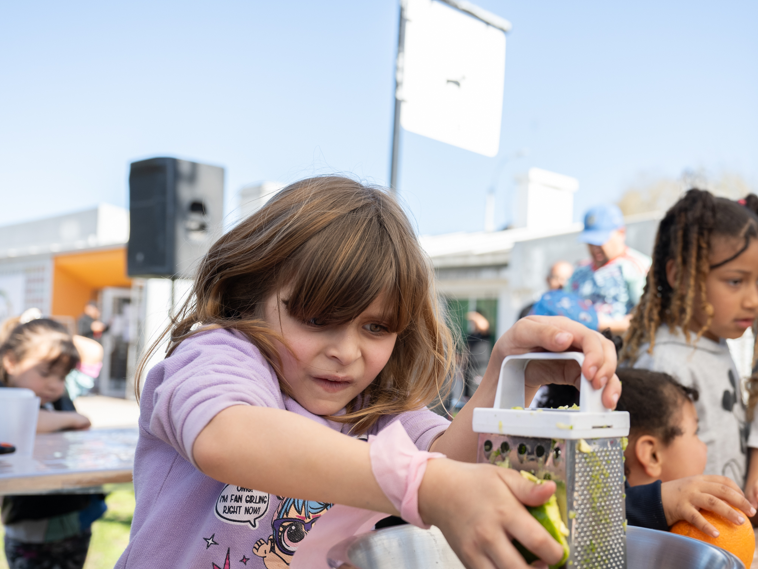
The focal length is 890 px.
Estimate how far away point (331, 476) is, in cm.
64.8
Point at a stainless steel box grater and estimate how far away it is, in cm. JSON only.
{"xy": [570, 467], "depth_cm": 61.5}
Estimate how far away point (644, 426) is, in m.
1.425
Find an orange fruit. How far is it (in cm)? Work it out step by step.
Position in the image: (725, 538)
Edge pixels: (678, 521), (753, 546)
Span in pixels = sqrt((753 - 678)^2 + (546 - 521)^2) = 79 px
Physical span ≈ 8.7 cm
Distance = focal length * physical span / span in pixels = 890 * 8.7 / 79 = 98.0 cm
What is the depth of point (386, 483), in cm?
62.1
